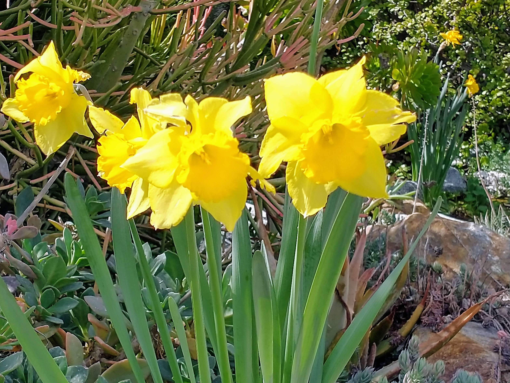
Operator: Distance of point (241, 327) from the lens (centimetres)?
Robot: Approximately 62.4 cm.
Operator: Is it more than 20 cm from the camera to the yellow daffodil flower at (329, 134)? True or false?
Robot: True.
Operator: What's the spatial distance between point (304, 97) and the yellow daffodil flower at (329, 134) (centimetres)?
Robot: Approximately 2.9 cm.
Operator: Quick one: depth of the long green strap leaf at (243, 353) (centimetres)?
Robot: Approximately 61.8 cm.
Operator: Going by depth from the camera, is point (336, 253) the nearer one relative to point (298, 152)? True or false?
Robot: False.
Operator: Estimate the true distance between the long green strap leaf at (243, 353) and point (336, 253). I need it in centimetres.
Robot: Approximately 10.8 cm.
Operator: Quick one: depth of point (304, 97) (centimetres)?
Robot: Approximately 49.8 cm.
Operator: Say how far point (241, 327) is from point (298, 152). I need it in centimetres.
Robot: Approximately 18.2 cm.
